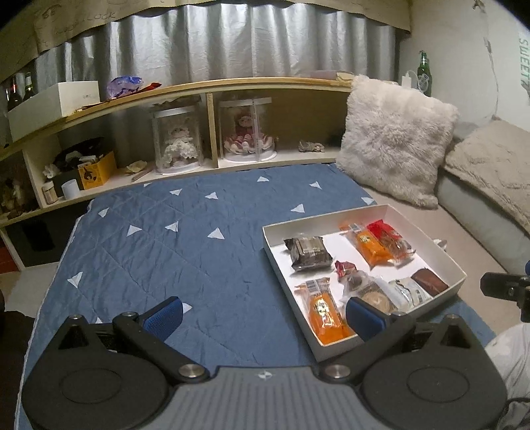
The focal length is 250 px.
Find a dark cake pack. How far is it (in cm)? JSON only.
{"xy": [308, 253], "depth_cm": 42.6}
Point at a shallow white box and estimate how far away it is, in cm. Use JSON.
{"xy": [444, 256], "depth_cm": 38.8}
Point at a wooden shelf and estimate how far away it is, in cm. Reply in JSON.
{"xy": [212, 132], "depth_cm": 68.6}
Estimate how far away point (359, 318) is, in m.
0.12
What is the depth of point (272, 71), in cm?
85.8
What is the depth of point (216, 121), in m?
0.75
